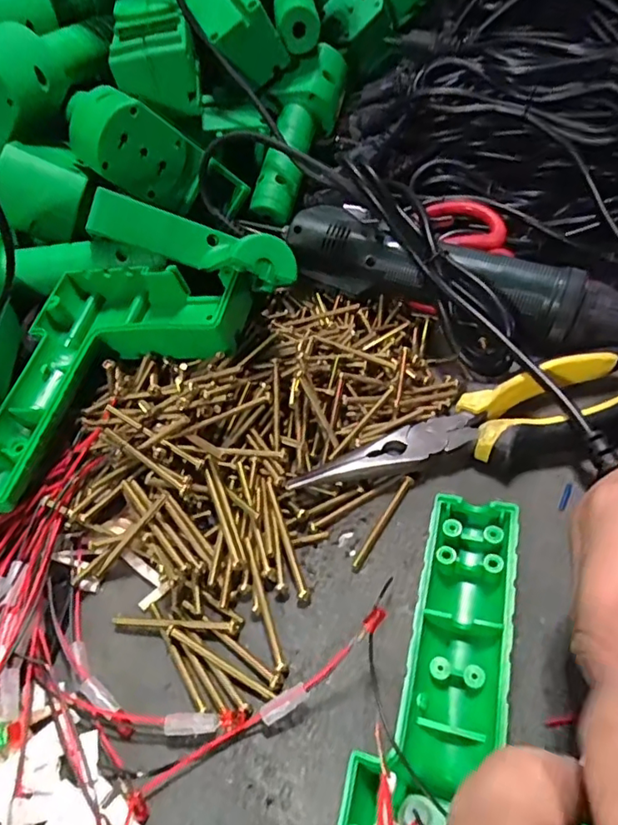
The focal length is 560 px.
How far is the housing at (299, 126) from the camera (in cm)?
44.6
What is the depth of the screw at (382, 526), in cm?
25.6
